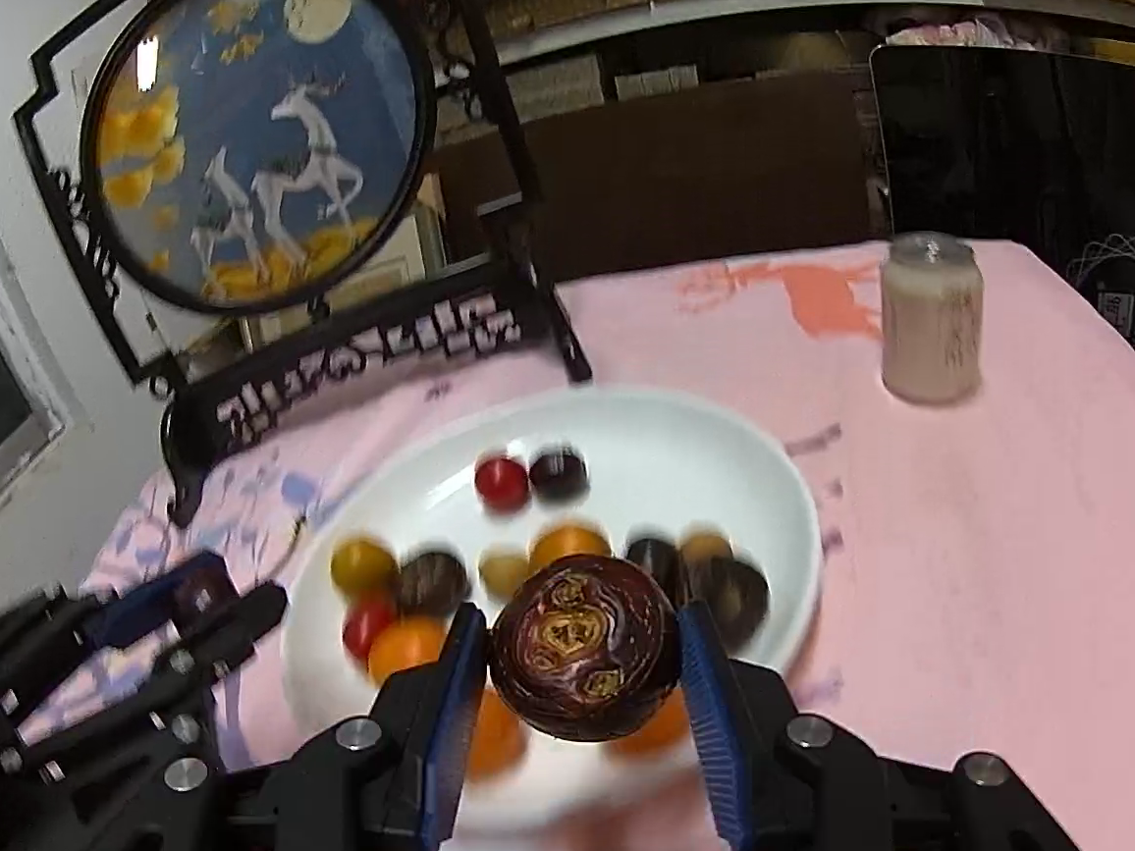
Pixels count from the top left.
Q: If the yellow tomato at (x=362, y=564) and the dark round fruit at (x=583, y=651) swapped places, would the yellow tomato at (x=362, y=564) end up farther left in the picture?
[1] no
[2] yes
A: 1
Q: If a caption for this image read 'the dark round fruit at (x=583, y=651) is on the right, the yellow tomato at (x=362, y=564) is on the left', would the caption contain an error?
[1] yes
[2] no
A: 2
